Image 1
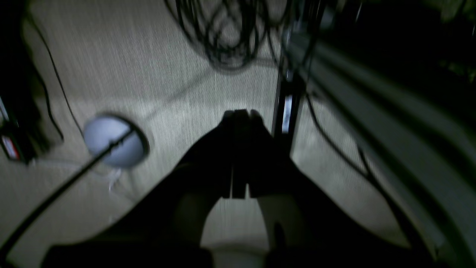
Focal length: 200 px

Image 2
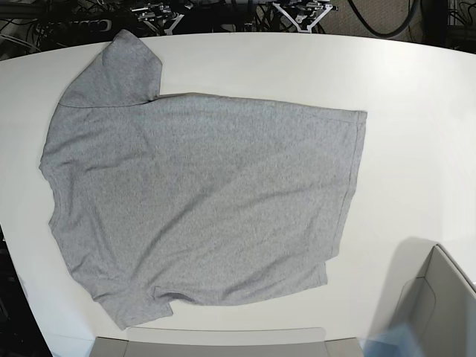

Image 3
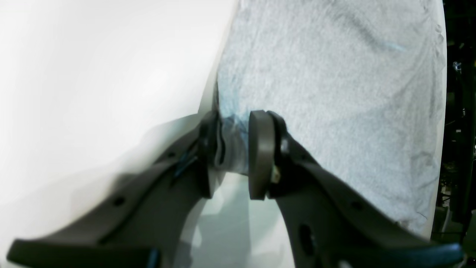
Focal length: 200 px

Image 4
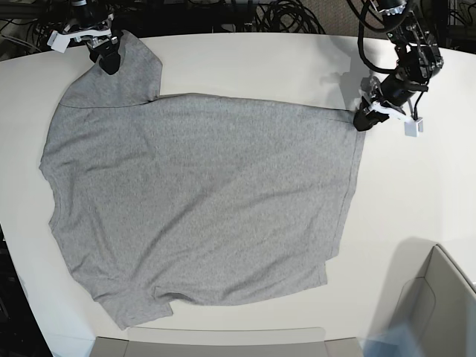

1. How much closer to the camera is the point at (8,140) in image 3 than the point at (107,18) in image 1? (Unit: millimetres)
344
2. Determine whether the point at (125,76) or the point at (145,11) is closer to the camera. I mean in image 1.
point at (145,11)
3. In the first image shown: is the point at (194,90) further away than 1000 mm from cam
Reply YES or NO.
NO
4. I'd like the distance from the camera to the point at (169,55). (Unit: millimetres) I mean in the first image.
444
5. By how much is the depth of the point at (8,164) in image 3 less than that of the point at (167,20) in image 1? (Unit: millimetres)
338
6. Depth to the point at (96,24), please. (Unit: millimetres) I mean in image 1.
425
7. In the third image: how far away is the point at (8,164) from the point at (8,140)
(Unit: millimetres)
9
